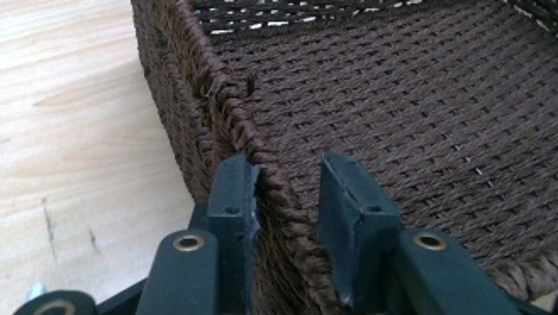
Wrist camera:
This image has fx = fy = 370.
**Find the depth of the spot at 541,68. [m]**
0.338

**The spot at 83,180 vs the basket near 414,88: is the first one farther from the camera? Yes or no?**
no

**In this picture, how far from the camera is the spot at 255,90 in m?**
0.275

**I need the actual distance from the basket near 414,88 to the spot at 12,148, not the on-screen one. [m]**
0.293

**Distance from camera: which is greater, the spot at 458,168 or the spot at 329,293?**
spot at 458,168

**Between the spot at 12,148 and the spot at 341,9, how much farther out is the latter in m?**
0.111

